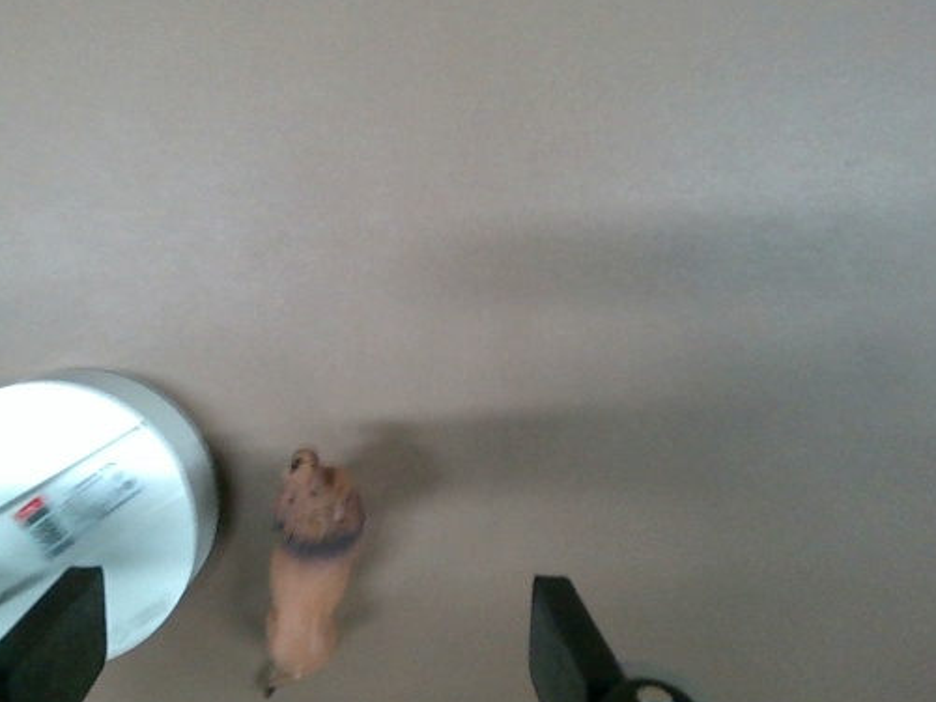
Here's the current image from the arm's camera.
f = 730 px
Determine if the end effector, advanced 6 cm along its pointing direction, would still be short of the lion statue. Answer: Yes.
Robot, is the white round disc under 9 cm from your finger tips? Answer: No.
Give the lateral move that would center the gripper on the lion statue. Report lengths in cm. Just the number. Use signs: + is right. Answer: -0.6
